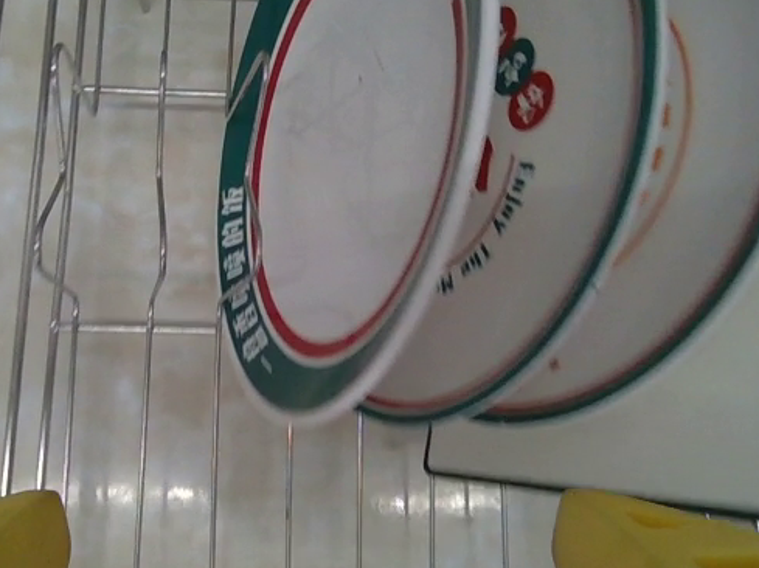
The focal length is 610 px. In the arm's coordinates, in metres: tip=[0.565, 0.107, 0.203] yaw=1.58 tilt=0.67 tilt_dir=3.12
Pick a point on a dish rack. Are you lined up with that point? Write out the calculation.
Dish rack: pixel (467, 528)
Spot straight below the gripper: (298, 456)
Offset right in the picture ≈ 0.077 m
Offset up in the picture ≈ -0.032 m
Picture right, in the arm's axes = (cos(yaw), sin(yaw)) = (cos(1.58), sin(1.58)) = (-0.009, 1.000)
Picture up, in the arm's axes = (-sin(yaw), cos(yaw)) = (-1.000, -0.009)
Move = offset right * picture right + offset up * picture up = 0.077 * (-0.009, 1.000) + (-0.032) * (-1.000, -0.009) = (0.031, 0.077) m
New position = tip + move = (0.565, 0.107) + (0.031, 0.077) = (0.596, 0.184) m
Distance to move = sqrt(0.031^2 + 0.077^2) = 0.083 m
Lined up (within 0.02 m)? 0.083 >= 0.02, so no
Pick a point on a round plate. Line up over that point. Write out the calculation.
Round plate: pixel (360, 140)
Spot straight below the gripper: (298, 456)
Offset right in the picture ≈ 0.018 m
Offset up in the picture ≈ 0.099 m
Picture right, in the arm's axes = (cos(yaw), sin(yaw)) = (cos(1.58), sin(1.58)) = (-0.009, 1.000)
Picture up, in the arm's axes = (-sin(yaw), cos(yaw)) = (-1.000, -0.009)
Move = offset right * picture right + offset up * picture up = 0.018 * (-0.009, 1.000) + 0.099 * (-1.000, -0.009) = (-0.099, 0.017) m
New position = tip + move = (0.565, 0.107) + (-0.099, 0.017) = (0.466, 0.124) m
Distance to move = sqrt((-0.099)^2 + 0.017^2) = 0.100 m
Lined up before the move (within 0.02 m)? 0.100 >= 0.02, so no
